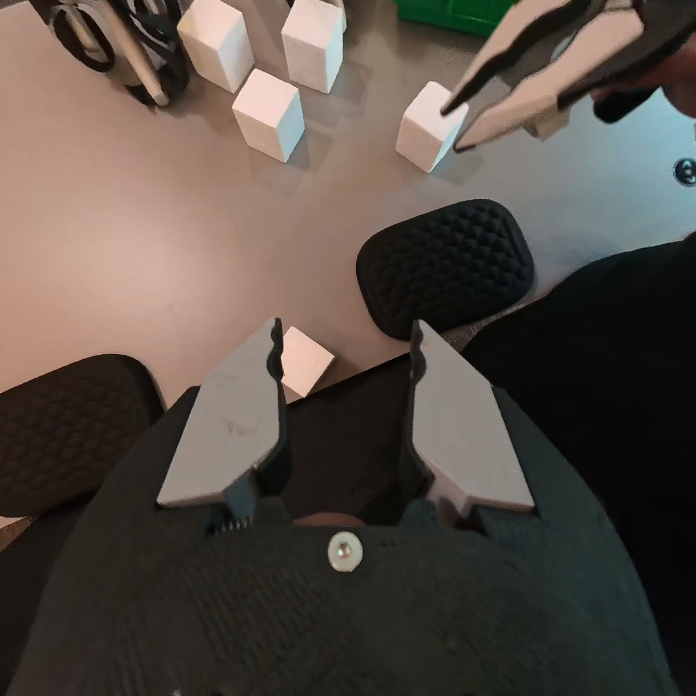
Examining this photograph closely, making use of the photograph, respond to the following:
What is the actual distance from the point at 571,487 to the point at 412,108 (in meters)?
0.350

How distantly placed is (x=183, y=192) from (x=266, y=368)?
13.23 inches

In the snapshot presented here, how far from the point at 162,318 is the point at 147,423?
4.37 inches

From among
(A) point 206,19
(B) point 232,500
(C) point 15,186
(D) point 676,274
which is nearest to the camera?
(B) point 232,500

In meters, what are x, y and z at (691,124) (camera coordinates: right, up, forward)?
(0.406, 0.264, 0.346)

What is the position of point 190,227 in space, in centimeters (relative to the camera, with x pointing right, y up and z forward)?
(-17.6, 13.5, 32.8)

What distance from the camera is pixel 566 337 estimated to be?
0.248m

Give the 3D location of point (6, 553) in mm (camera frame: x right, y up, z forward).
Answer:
(-296, -178, 253)

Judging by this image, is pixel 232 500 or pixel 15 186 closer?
pixel 232 500

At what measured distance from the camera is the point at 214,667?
39 mm

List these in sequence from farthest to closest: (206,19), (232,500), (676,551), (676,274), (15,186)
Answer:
(15,186)
(206,19)
(676,274)
(676,551)
(232,500)

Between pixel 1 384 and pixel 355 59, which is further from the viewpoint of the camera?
pixel 355 59

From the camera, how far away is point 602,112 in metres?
0.246

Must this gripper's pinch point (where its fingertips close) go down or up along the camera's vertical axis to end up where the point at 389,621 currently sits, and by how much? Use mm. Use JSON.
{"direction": "down", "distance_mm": 55}

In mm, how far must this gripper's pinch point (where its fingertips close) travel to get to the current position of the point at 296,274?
194

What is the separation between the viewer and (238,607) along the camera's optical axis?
4.4cm

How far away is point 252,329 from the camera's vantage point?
0.319 metres

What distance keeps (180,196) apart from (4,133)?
21.4 centimetres

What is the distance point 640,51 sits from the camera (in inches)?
6.11

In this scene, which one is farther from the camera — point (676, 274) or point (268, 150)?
point (268, 150)

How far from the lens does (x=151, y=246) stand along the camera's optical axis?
325 millimetres

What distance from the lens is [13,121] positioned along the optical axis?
33.4cm

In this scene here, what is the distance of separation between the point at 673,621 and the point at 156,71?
1.919 feet

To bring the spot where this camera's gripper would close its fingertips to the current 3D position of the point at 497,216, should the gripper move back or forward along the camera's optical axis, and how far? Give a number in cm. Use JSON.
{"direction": "forward", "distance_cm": 16.2}

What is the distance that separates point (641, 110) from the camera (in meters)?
0.347

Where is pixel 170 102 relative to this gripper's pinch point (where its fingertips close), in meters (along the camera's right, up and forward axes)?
(-0.206, 0.271, 0.187)

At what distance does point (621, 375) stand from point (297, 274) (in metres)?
0.289
